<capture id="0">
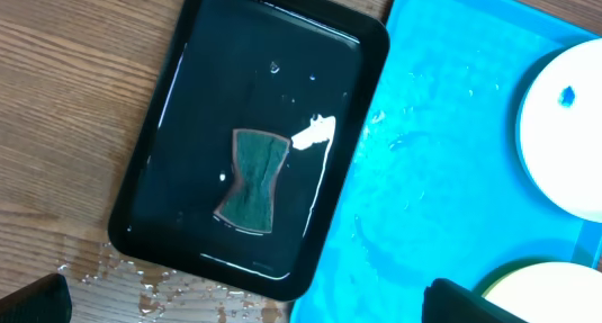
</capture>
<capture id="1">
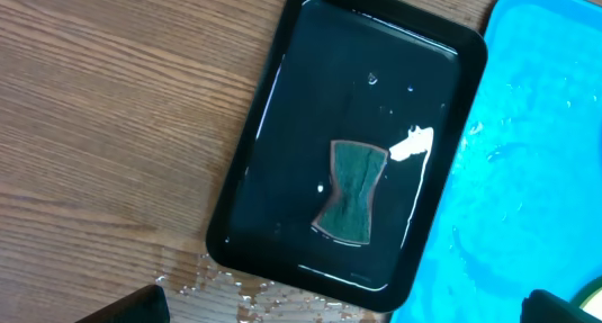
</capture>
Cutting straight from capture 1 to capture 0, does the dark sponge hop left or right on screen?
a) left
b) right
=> a
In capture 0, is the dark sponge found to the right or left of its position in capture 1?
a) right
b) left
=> b
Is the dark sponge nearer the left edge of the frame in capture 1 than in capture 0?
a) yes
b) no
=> b
